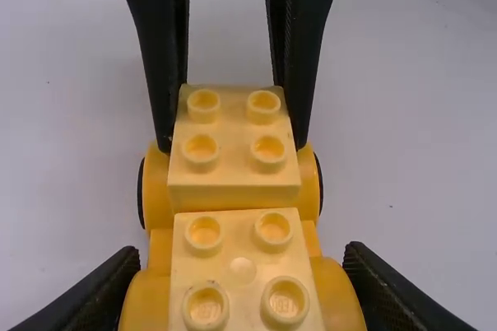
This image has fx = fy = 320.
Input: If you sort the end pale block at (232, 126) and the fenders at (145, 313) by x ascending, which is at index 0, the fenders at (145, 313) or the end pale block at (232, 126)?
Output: the fenders
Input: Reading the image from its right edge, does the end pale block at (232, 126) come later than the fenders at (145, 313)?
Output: no
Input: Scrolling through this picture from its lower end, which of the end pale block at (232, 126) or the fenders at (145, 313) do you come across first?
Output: the fenders
